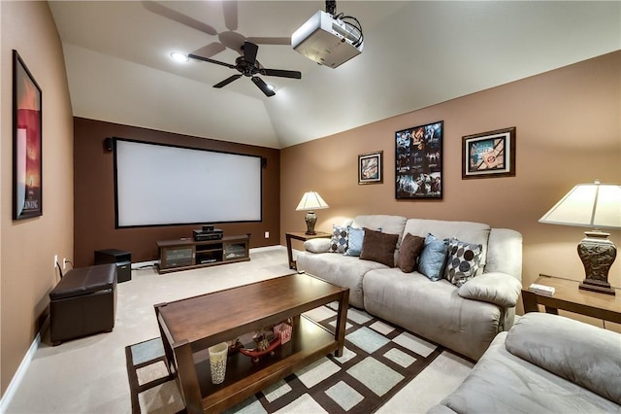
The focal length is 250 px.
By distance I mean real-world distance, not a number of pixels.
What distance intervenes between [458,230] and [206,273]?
11.5ft

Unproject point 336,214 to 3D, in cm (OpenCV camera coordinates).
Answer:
(46, 13, 452)

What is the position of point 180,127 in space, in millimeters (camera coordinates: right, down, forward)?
(-2286, -1395, 4496)

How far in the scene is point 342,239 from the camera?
343 centimetres

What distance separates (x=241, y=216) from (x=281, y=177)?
130 centimetres

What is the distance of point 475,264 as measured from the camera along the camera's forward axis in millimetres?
2201

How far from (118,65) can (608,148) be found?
5.25 metres

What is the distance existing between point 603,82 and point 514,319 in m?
2.02

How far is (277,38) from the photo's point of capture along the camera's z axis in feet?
9.05

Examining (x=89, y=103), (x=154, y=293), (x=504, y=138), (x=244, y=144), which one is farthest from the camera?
(x=244, y=144)

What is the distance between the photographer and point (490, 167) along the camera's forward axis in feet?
8.74

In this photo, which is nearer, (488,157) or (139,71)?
(488,157)

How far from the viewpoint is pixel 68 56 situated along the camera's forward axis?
3.12 metres

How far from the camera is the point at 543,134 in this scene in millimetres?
2312

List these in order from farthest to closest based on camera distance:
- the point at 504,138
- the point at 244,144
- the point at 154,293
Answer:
the point at 244,144 → the point at 154,293 → the point at 504,138

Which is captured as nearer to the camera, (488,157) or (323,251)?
(488,157)

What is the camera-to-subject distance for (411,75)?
2904 millimetres

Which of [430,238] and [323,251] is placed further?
[323,251]

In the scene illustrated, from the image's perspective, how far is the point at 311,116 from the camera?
437 cm

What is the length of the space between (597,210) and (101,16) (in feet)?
14.4

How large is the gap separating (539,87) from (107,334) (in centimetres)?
444

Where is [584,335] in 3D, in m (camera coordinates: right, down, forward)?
(1.22, 0.57, 1.13)

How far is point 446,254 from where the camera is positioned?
2412mm
